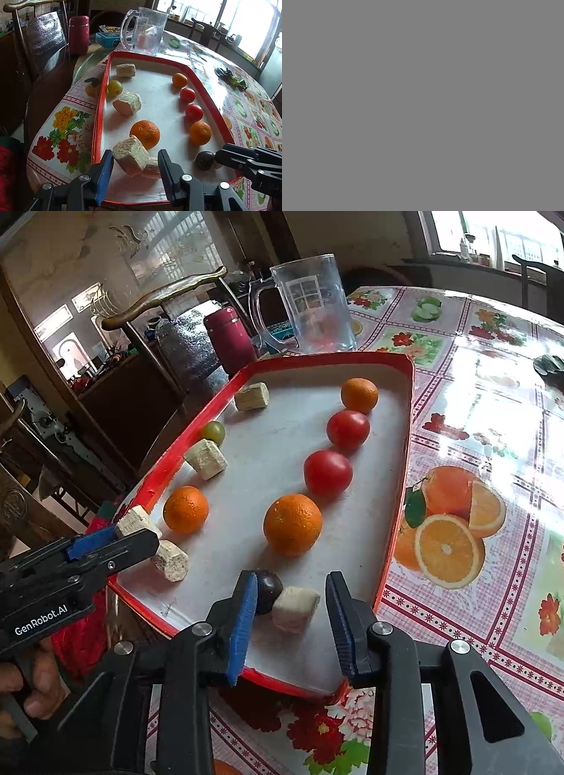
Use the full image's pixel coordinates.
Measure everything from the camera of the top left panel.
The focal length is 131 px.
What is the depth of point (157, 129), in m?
0.153
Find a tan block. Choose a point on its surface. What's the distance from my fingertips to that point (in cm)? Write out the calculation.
Where the fingertips would meet: at (135, 153), depth ≈ 13.1 cm
Tan block: at (131, 158), depth ≈ 10.7 cm
Ahead = object depth − fingertip depth = 10.7 − 13.1 = -2.4 cm
Right of the fingertips ≈ -0.3 cm
Down from the fingertips ≈ -0.2 cm
Distance = √(ahead² + right² + down²) = √((-2.4)² + (-0.3)² + (-0.2)²) = 2.4 cm
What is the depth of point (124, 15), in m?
1.275
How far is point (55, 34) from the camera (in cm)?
45.5
